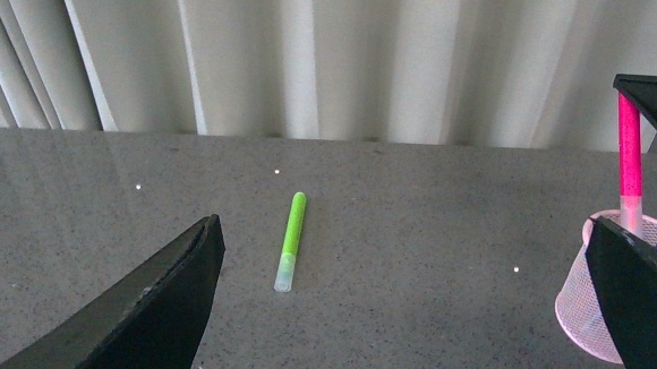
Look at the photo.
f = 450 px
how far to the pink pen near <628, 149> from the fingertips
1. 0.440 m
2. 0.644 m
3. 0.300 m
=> 3. 0.300 m
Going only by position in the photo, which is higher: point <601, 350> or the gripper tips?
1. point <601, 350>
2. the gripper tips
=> 2. the gripper tips
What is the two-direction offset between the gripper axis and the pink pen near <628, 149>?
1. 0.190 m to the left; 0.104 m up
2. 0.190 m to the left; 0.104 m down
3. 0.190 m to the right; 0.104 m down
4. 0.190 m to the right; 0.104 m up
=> 3. 0.190 m to the right; 0.104 m down
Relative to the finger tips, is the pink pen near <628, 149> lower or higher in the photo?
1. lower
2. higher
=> 2. higher
